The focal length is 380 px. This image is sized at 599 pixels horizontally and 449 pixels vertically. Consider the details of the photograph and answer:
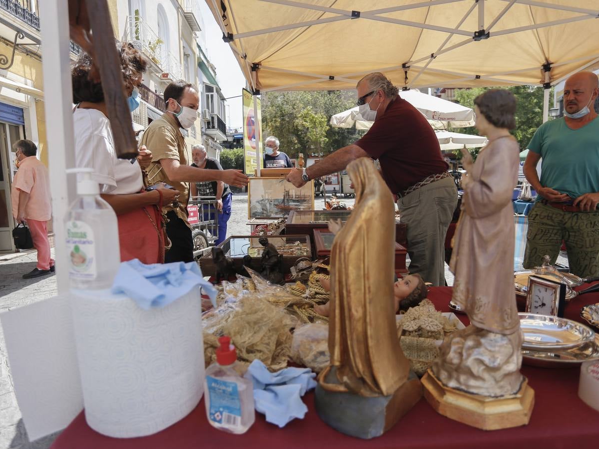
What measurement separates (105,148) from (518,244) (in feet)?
19.3

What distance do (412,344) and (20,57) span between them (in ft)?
31.5

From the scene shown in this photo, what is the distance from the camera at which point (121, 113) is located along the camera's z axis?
2.92 feet

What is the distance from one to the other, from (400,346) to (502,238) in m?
0.35

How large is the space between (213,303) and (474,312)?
2.13 feet

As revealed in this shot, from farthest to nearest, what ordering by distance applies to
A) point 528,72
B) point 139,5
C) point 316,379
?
point 139,5 → point 528,72 → point 316,379

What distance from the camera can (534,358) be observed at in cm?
106

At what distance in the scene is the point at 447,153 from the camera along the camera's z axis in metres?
25.9

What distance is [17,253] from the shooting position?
7.31m

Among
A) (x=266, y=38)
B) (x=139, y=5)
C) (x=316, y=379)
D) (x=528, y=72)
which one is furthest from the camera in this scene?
(x=139, y=5)

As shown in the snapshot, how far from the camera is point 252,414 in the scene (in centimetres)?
89

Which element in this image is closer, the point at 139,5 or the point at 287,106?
the point at 139,5

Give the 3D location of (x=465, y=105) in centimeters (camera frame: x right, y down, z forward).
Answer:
(1136, -817, 2586)

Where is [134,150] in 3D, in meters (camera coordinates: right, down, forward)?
(-0.38, -0.17, 0.90)

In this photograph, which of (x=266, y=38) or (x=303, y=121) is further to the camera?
(x=303, y=121)

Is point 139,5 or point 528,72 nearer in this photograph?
point 528,72

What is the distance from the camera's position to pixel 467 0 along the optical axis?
162 inches

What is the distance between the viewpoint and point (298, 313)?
149 centimetres

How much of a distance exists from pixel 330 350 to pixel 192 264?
15.1 inches

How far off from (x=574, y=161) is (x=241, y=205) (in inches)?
574

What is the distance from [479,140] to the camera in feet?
36.5

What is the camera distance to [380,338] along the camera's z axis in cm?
84

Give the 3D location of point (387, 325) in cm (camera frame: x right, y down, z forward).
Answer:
(20, 23, 86)
